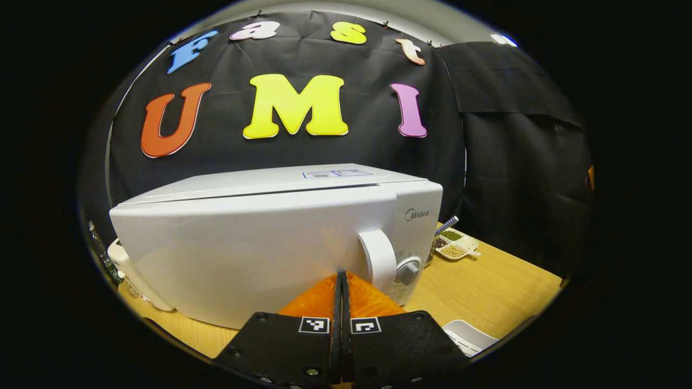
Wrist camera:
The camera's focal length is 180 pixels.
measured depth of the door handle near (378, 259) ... 12.2 cm
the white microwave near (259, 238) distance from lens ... 11.1 cm
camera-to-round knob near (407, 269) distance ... 17.6 cm
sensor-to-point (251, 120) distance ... 45.2 cm
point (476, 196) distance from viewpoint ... 76.6 cm
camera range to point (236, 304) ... 11.8 cm
